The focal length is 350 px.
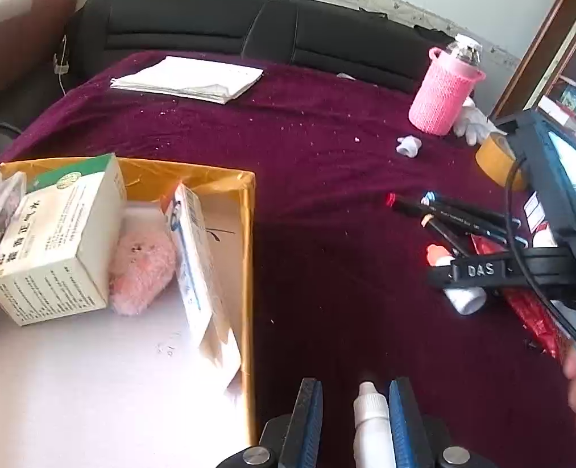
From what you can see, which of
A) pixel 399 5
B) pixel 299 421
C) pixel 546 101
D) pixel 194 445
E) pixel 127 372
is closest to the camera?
pixel 299 421

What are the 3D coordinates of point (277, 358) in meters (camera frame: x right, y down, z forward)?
(-0.007, 0.071, 0.193)

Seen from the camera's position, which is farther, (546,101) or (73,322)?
(546,101)

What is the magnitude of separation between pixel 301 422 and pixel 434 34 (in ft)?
5.819

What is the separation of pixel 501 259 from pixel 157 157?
1.005ft

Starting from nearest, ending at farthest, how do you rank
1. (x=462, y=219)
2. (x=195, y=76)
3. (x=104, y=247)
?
(x=104, y=247), (x=462, y=219), (x=195, y=76)

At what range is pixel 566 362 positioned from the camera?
0.143 m

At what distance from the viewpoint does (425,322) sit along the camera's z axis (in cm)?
23.5

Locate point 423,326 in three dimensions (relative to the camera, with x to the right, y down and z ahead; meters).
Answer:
(0.097, 0.066, 0.231)

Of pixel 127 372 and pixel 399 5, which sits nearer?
pixel 127 372

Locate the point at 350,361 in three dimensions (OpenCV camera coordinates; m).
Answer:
(0.037, 0.078, 0.200)

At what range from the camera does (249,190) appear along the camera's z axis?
0.237 meters

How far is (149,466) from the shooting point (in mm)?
130

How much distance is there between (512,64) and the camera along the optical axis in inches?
58.67

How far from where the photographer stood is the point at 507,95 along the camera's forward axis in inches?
55.30

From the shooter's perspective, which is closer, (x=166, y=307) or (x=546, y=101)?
(x=166, y=307)

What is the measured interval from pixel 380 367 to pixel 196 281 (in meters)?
0.123

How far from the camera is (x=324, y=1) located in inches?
53.28

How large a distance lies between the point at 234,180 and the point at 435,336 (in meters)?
0.182

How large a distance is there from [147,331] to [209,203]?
10.2 cm

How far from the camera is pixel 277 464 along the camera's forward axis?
0.067 meters

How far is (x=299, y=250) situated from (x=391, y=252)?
81 millimetres

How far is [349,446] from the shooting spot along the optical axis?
0.158 meters
